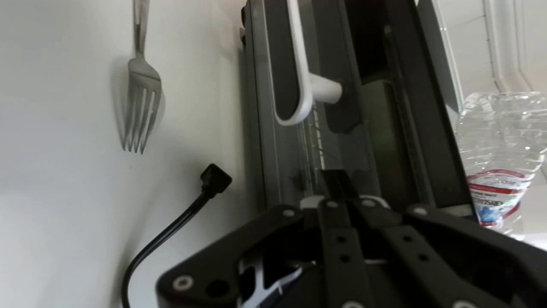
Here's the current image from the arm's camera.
Q1. Tell me the distance from the viewpoint to the fork at (143, 85). Use inches.
A1. The fork at (143, 85) sits about 9.4 inches away.

Q2. I need to know which is nearer the camera, point (452, 36) or point (526, 101).
A2. Point (526, 101) sits closer.

Q3. What's the camera's distance to the plug at (215, 179)? Use inches.
A3. 10.2 inches.

Q4. Quick one: depth of point (329, 201)? Use inches.
A4. About 5.1 inches.

Q5. Depth estimate for point (162, 32), please. Use inches.
A5. I'd say 11.2 inches.

